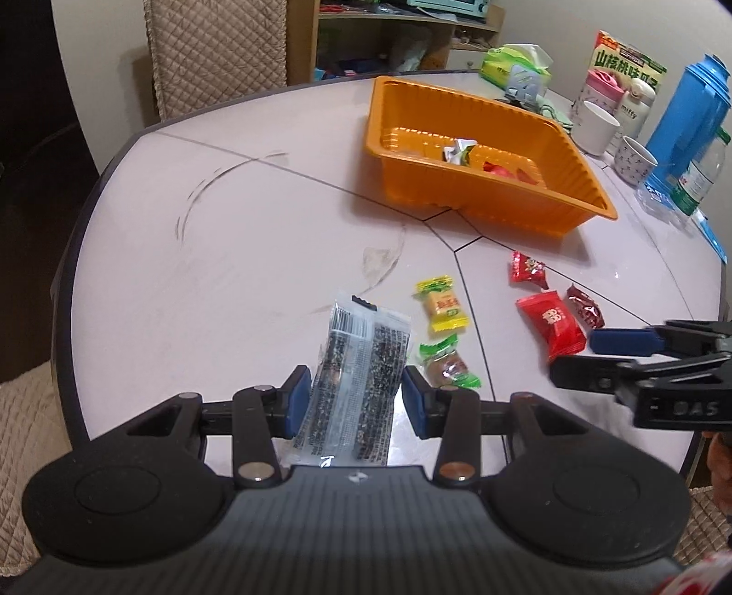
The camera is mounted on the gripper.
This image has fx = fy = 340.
(1) the depth at the spot at pixel <167, 548>?
[A] 68 mm [B] 36 mm [C] 19 mm
Solution: B
(2) Please report the distance between the lens and the spot at pixel <525, 164>.
[A] 130 mm [B] 235 mm [C] 425 mm
Solution: C
(3) Can you tell how far the spot at pixel <319, 578> is from the camera?
[A] 36 mm [B] 53 mm
Solution: A
(4) Tell me how much more distant the spot at pixel <234, 53> is than the spot at pixel <520, 234>.
[A] 218 mm [B] 312 mm [C] 447 mm [D] 641 mm
Solution: C
(5) What's the camera's distance to the spot at pixel <387, 229>?
[A] 313 mm [B] 71 mm [C] 34 mm [D] 150 mm
Solution: A
